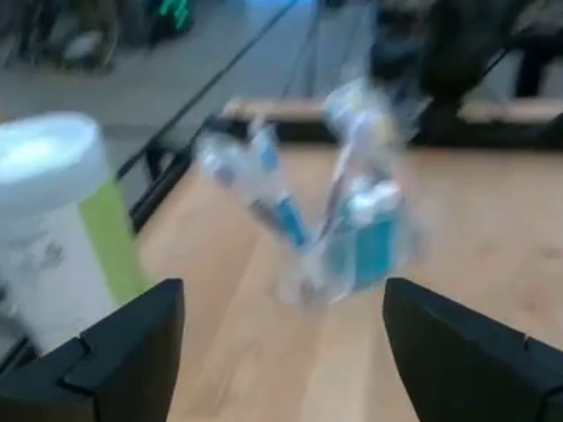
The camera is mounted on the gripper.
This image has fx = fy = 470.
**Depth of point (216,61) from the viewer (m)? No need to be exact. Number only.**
3.94

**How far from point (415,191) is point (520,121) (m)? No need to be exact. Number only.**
0.22

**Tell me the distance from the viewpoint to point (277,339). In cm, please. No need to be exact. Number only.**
42

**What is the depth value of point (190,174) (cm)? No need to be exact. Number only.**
69

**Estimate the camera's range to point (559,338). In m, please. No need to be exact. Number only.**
0.41

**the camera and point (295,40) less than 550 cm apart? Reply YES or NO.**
YES.

